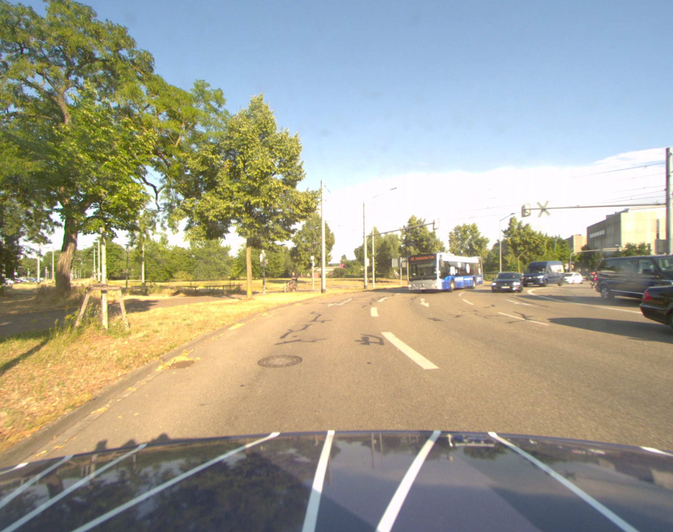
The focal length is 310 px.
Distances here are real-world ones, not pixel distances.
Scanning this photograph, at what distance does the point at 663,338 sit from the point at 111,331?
1239cm

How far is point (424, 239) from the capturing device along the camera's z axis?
3958 cm

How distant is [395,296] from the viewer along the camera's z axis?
2299cm

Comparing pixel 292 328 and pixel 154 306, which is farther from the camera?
pixel 154 306

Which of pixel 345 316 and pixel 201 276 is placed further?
pixel 201 276

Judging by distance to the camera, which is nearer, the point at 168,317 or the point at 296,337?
the point at 296,337

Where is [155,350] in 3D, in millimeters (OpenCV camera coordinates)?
(-3769, 1754, 6389)

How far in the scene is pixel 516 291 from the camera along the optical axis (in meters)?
22.0

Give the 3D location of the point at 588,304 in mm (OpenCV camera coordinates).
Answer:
(11876, 1820, 14981)

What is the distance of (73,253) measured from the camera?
1713cm

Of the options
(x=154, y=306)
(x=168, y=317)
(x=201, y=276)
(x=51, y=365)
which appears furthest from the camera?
(x=201, y=276)

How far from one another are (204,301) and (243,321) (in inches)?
360

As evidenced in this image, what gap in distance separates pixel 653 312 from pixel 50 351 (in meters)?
12.7

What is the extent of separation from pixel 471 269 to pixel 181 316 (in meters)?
24.2

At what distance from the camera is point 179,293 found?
925 inches

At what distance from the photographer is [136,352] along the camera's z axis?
6.33 m

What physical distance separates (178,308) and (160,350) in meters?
9.16

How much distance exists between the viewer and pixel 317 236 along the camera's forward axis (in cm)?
3995

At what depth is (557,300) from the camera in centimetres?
1697

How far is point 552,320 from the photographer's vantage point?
33.9ft

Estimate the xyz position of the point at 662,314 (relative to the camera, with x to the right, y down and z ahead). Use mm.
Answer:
(7103, 1054, 6944)

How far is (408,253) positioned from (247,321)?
1305 inches

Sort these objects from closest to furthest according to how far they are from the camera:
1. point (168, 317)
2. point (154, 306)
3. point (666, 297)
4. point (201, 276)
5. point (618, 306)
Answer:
point (666, 297) < point (618, 306) < point (168, 317) < point (154, 306) < point (201, 276)
